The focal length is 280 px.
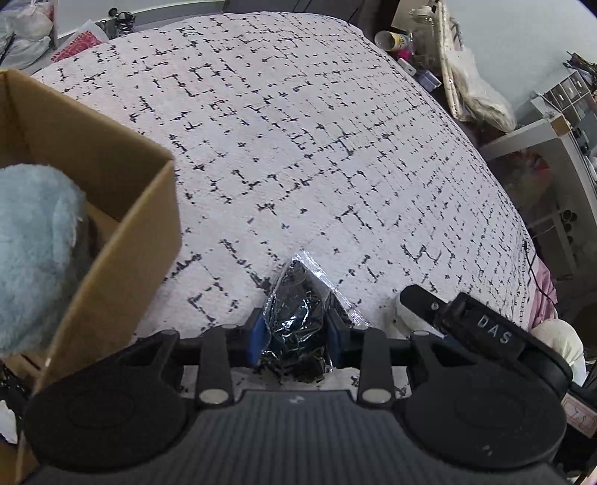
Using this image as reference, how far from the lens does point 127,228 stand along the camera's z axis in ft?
0.242

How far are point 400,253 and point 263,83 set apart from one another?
0.219 metres

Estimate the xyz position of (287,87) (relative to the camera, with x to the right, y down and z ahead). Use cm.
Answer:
(-0.9, -17.4, 26.3)

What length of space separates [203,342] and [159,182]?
5.6 cm

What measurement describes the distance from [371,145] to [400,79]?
0.256 metres

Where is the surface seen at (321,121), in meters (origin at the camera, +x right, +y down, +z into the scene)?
(0.026, -0.129, 0.261)

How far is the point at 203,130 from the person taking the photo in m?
0.207

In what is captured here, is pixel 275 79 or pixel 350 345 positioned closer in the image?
pixel 350 345

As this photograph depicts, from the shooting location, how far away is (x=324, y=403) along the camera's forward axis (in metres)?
0.059

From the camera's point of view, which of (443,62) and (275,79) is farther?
(443,62)

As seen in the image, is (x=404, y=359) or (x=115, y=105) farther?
(x=115, y=105)

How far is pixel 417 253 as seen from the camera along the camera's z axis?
0.814 feet

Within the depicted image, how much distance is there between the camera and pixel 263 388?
15.4 cm

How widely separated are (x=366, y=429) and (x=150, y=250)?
97mm

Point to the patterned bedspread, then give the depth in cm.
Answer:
(299,149), 23.3 cm

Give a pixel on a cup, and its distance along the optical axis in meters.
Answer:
[388, 39], 0.540 meters

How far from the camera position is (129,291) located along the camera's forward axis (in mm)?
94

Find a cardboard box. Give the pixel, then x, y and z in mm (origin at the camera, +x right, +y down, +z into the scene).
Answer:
[112, 239], at (-54, -3, 70)

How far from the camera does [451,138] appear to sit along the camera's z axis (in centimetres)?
40.5

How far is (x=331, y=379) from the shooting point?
169 mm

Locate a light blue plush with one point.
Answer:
(34,254)
